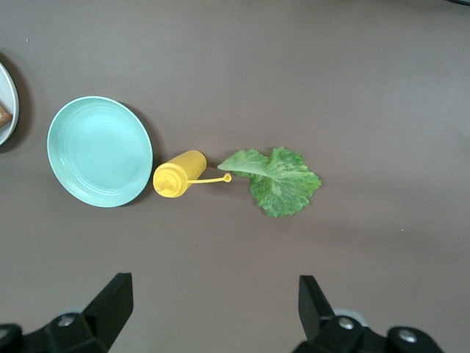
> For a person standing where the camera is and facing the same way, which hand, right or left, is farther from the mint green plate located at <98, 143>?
right
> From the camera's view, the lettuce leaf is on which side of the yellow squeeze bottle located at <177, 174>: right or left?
right
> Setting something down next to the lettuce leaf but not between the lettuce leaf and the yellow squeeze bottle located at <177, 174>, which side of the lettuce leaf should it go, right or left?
right
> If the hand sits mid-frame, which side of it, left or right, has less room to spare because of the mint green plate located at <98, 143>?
left
